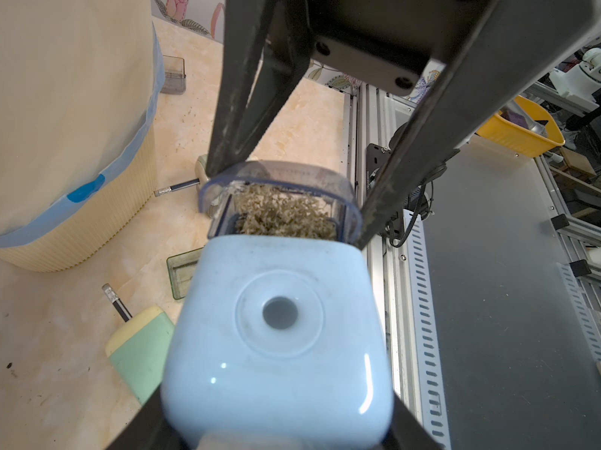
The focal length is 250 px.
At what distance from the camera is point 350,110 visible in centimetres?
61.6

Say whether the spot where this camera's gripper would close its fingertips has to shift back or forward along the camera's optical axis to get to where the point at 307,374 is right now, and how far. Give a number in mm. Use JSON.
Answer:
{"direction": "back", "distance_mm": 43}

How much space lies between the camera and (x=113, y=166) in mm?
212

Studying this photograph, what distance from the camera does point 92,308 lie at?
0.268 metres

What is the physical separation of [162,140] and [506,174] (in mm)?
807

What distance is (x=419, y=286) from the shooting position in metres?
0.449

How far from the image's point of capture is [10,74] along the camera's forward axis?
0.110 meters

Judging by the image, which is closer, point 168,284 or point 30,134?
point 30,134

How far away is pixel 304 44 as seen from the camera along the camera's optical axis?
103 mm

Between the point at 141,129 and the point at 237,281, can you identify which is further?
the point at 141,129

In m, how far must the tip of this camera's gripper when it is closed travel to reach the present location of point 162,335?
0.175

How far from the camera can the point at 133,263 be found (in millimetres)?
302

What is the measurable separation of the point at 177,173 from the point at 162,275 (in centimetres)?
15.1

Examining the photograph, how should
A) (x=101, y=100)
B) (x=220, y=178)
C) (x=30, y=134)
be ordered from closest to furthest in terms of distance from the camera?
(x=220, y=178) → (x=30, y=134) → (x=101, y=100)

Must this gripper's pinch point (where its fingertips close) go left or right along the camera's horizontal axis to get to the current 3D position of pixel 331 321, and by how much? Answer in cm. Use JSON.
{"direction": "right", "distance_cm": 1.7}

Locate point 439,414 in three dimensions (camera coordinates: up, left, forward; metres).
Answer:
(-0.242, -0.185, 0.370)

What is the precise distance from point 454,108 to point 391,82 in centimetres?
4.9

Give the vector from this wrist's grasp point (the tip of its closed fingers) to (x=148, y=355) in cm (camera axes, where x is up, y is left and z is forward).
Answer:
(-5.8, 12.2, 11.3)

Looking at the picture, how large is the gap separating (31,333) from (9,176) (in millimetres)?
194

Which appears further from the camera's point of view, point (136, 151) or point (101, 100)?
point (136, 151)

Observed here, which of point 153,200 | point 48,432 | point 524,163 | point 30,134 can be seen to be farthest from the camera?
point 524,163

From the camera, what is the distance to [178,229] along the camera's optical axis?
1.117 ft

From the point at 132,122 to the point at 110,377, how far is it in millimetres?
246

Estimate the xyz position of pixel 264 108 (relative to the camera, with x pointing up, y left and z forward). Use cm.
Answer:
(4.7, 1.6, 10.8)

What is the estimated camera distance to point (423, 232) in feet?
1.662

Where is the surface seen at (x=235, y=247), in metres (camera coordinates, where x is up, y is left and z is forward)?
(-0.006, 0.018, 0.066)

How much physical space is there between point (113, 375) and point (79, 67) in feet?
0.897
